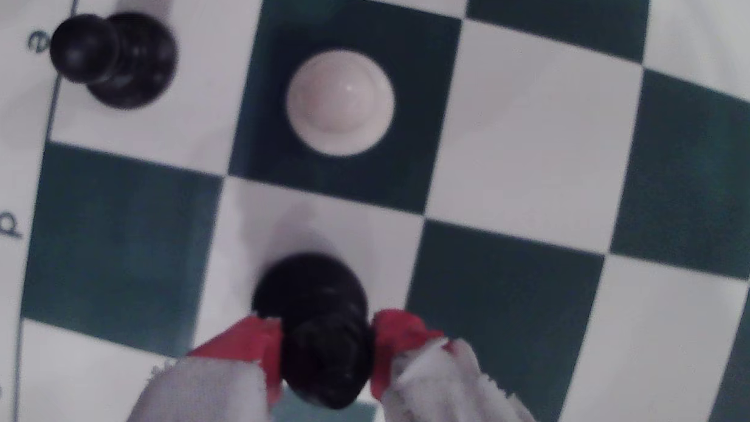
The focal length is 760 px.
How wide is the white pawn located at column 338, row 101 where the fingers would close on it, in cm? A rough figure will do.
It measures about 2 cm.
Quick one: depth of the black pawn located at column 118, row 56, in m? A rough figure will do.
Approximately 0.11 m.
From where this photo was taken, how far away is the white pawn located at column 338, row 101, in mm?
128 mm or so.
